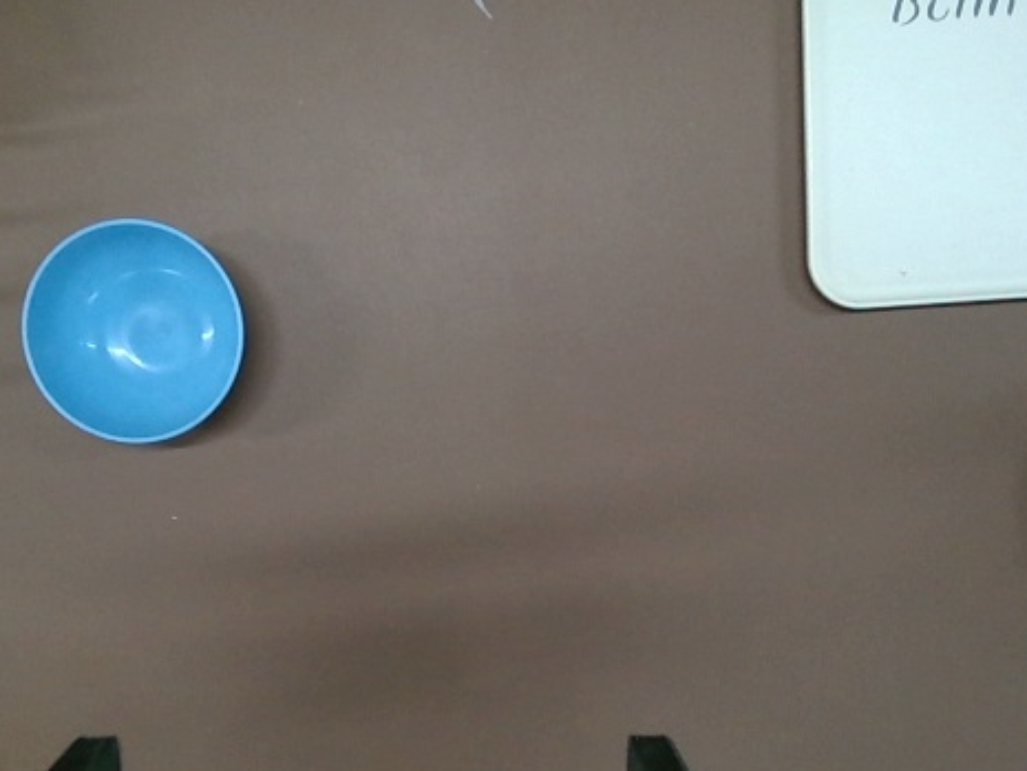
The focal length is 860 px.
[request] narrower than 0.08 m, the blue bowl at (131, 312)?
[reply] no
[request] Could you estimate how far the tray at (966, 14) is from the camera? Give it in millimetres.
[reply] 539
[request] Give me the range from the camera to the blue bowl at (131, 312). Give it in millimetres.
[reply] 548
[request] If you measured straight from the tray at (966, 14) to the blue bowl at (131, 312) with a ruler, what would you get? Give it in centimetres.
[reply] 56.5
